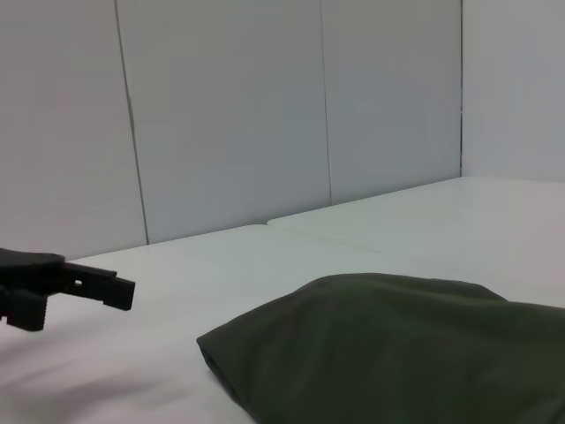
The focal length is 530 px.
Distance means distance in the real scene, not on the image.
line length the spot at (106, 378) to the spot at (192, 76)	57.2 cm
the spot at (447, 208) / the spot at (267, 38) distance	43.8 cm
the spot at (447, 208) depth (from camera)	96.1 cm
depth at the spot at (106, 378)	41.6 cm
